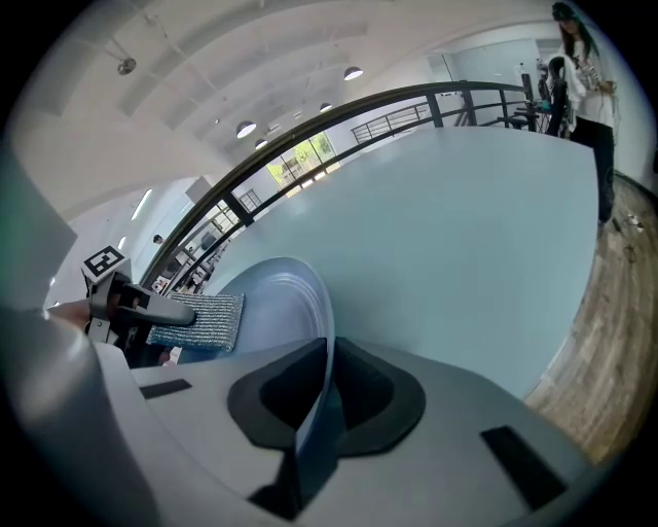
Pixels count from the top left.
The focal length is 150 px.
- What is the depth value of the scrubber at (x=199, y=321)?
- 16.6 cm.
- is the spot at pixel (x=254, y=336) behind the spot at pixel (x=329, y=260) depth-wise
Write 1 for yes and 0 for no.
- 0
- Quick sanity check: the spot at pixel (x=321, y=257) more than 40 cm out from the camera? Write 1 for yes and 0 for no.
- 0
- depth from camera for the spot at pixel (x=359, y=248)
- 19.5 cm.
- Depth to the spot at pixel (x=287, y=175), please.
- 559.5 cm.
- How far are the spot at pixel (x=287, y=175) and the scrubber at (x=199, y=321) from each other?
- 664.3 cm.
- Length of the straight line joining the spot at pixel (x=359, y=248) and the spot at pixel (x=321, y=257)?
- 5.7 cm.
